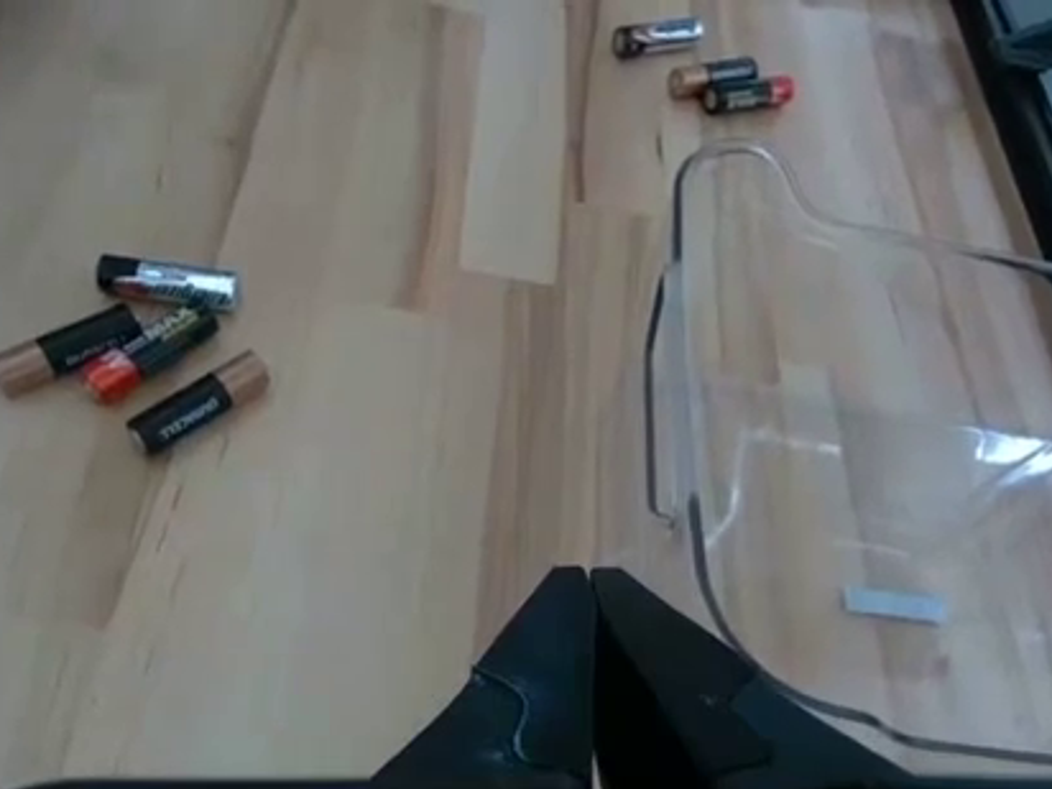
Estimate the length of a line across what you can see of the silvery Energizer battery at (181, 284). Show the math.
Actual span ~ 4.8 cm
Edge pixels: (99, 273), (238, 293)
Span in pixels = sqrt((238 - 99)**2 + (293 - 273)**2) = 140 px
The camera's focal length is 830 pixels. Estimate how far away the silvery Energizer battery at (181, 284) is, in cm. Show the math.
Depth = focal length * actual span / span in pixels = 830 * 4.8 / 140 = 28.5 cm
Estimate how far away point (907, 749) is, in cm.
27.0
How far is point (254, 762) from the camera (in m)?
0.233
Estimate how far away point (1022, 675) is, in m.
0.292
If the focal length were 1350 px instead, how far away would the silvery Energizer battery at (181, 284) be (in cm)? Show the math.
Depth = focal length * actual span / span in pixels = 1350 * 4.8 / 140 = 46.3 cm
